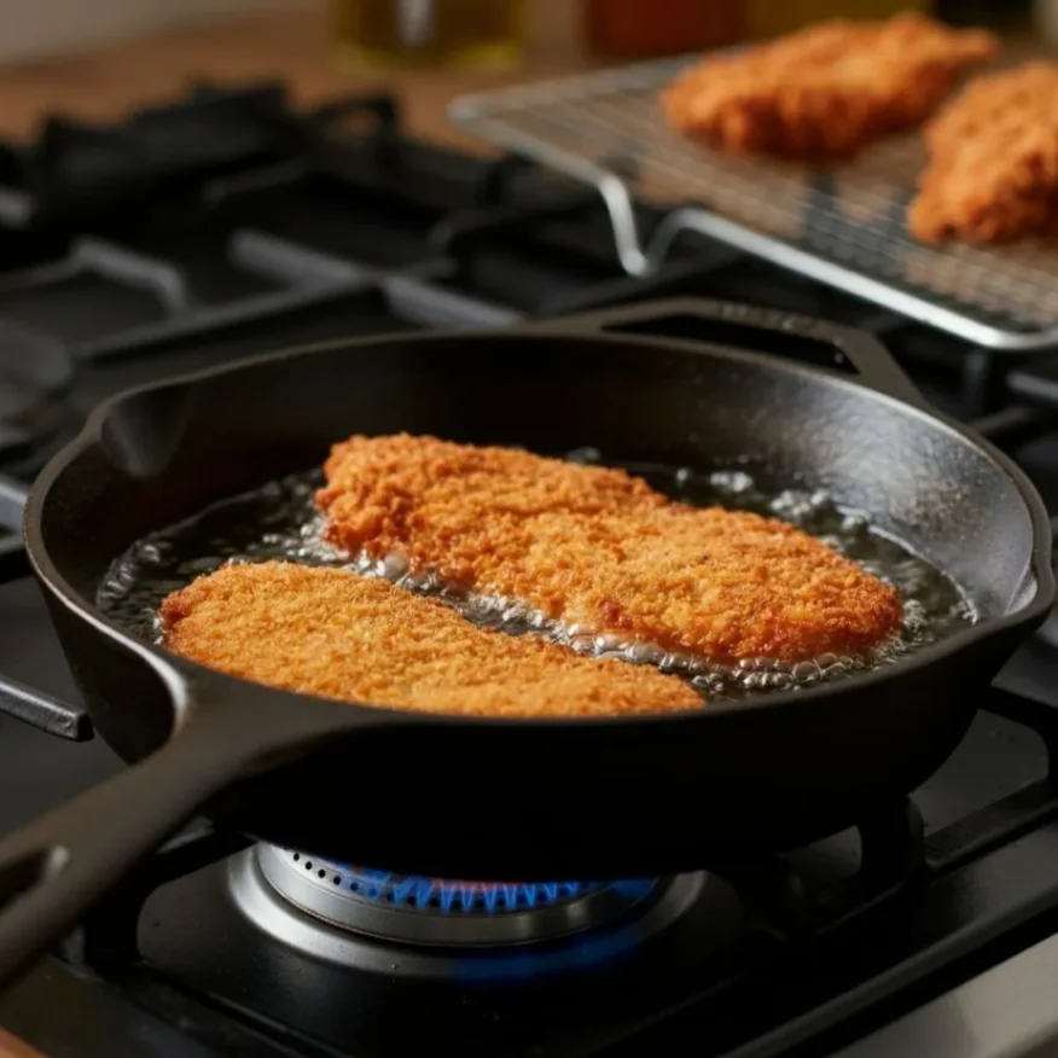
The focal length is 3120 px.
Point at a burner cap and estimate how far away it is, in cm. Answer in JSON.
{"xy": [445, 904], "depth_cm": 80.8}
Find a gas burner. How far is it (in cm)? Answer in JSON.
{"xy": [449, 917], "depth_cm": 80.6}
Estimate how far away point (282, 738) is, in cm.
71.3
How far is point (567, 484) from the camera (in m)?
0.948
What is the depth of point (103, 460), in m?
0.899
